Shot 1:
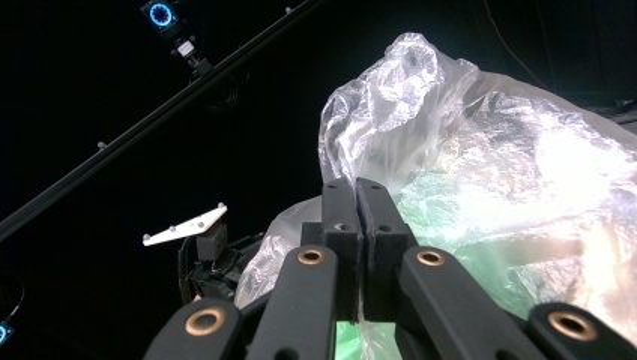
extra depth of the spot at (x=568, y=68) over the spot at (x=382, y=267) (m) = 1.23
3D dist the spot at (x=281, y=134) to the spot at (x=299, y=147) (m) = 0.08
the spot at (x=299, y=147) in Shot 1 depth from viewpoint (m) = 1.17
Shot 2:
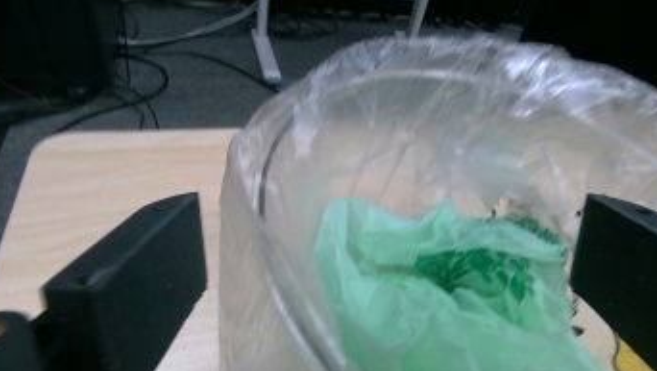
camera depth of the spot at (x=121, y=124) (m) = 1.40
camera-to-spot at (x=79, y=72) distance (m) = 1.33
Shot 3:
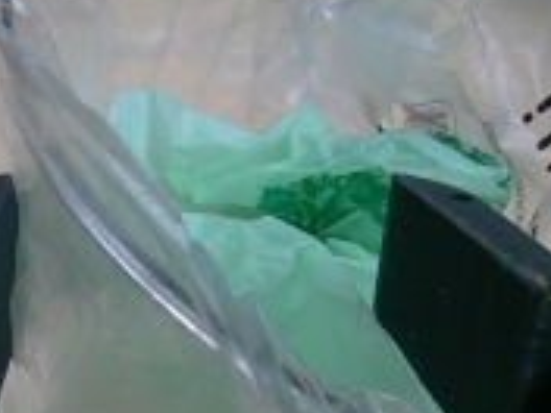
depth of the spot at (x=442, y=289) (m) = 0.09
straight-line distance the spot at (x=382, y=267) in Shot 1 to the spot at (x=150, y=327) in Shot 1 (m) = 1.31
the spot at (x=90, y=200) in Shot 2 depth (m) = 0.31
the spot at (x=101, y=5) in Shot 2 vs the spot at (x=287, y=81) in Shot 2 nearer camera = spot at (x=101, y=5) in Shot 2
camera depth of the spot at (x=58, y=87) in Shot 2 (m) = 1.35
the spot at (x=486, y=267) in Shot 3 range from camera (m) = 0.08
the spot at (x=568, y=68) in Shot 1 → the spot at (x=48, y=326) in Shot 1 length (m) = 2.09
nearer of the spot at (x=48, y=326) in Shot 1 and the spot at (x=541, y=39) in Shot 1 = spot at (x=48, y=326) in Shot 1
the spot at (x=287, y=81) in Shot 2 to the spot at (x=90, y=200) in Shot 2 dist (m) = 1.50
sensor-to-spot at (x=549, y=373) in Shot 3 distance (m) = 0.08
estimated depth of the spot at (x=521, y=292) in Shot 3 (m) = 0.08
